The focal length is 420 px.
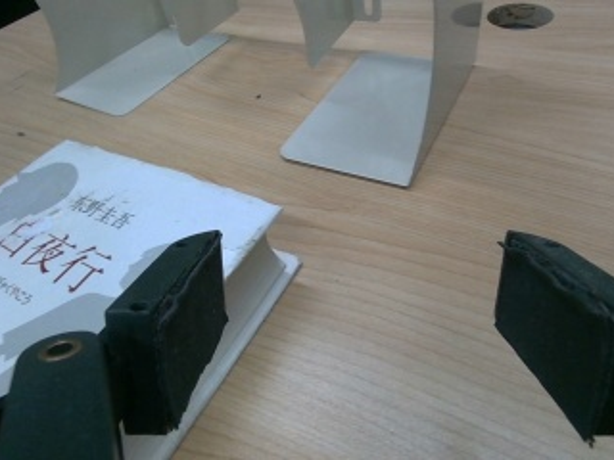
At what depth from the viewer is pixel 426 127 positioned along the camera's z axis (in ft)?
0.69

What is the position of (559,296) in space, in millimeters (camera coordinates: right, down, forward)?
(45, 12, 73)

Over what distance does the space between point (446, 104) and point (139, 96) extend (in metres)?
0.23

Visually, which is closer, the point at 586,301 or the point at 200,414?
the point at 586,301

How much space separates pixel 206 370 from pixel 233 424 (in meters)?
0.02

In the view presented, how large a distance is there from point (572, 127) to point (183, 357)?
0.24m

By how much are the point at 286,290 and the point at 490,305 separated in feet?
0.28

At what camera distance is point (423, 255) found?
0.19 metres

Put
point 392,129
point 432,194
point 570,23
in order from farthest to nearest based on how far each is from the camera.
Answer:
point 570,23 > point 392,129 > point 432,194

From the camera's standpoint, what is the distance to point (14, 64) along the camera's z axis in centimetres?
42.4

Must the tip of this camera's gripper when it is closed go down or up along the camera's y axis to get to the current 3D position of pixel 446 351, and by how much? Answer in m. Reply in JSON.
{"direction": "down", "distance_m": 0.040}

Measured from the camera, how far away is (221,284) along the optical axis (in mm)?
92

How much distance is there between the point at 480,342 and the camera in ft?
0.51

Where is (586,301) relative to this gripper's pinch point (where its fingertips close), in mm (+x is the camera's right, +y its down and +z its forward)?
(33, 6, -45)

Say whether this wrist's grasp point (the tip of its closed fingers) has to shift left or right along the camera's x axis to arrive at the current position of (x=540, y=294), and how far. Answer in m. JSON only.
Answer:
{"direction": "right", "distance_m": 0.031}

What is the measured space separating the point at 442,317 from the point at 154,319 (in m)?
0.13

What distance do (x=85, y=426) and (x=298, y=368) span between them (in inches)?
4.72

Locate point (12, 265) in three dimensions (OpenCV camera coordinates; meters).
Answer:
(-0.116, 0.014, 0.169)

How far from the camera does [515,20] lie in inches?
12.45

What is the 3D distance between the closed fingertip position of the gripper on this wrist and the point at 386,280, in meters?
0.07

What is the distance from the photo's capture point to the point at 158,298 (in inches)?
2.71

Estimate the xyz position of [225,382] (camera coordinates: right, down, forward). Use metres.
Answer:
(-0.032, 0.060, 0.165)

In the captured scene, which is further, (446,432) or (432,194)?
(432,194)

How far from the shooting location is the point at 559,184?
199 mm

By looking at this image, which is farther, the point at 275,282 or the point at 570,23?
the point at 570,23

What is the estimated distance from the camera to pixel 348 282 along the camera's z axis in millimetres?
185

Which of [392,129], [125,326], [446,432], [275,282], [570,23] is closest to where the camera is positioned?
[125,326]
